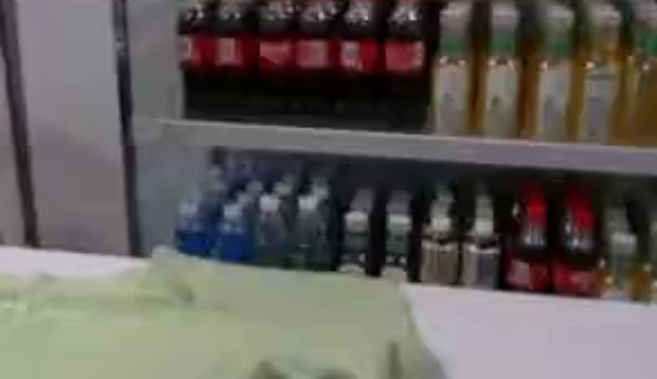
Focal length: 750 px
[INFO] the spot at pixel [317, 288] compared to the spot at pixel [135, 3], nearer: The spot at pixel [317, 288]
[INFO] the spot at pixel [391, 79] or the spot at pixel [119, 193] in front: The spot at pixel [391, 79]
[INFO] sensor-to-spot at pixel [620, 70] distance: 46 in
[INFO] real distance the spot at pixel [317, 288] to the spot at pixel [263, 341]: 3 in
